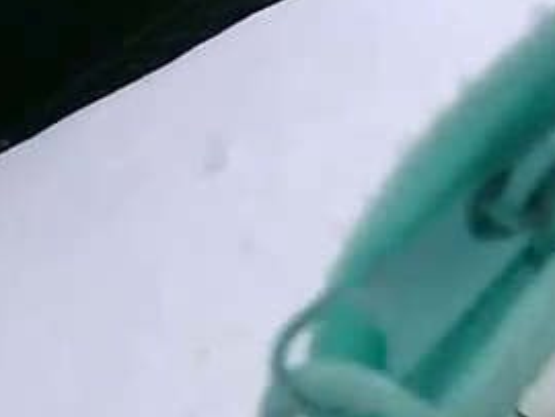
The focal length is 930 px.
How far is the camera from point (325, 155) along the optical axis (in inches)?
17.37

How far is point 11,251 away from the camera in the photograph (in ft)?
1.510

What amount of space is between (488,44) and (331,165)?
0.348 feet

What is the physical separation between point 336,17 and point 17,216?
0.658 ft

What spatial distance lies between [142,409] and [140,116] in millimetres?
202

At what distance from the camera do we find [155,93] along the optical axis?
527 mm

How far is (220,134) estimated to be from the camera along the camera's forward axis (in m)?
0.480

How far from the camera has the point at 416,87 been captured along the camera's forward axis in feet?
1.506

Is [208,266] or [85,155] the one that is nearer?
[208,266]

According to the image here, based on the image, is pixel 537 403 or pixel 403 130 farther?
pixel 403 130

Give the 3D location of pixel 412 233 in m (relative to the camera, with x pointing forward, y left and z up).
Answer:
(0.088, -0.013, -0.002)

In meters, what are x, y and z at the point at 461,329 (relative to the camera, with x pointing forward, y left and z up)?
(0.087, -0.017, -0.011)

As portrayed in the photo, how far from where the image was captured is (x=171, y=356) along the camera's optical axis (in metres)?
0.374

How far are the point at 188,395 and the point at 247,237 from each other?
86 mm

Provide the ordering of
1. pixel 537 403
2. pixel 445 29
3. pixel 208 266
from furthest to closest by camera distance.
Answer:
1. pixel 445 29
2. pixel 208 266
3. pixel 537 403

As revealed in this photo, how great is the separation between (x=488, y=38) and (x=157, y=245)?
0.194 meters

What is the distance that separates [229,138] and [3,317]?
0.449ft

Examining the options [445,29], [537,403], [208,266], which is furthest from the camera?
[445,29]

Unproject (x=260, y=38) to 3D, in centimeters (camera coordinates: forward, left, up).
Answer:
(53.7, 0.9, 9.4)

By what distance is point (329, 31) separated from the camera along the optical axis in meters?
0.521

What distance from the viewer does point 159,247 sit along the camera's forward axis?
1.407 ft

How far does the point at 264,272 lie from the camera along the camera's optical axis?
1.293 feet

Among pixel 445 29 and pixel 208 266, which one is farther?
pixel 445 29
